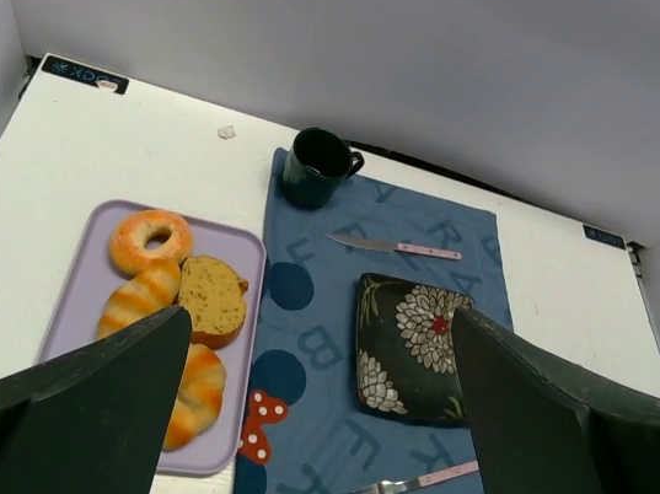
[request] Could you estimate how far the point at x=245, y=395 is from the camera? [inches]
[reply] 21.4 in
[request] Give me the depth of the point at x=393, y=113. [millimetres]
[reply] 776 mm
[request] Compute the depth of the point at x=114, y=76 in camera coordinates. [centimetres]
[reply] 70.9 cm
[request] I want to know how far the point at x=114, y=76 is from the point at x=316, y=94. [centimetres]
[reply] 29.5 cm
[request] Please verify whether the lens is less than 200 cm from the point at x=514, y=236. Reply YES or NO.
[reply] YES
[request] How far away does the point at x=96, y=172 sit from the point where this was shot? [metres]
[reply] 0.622 m
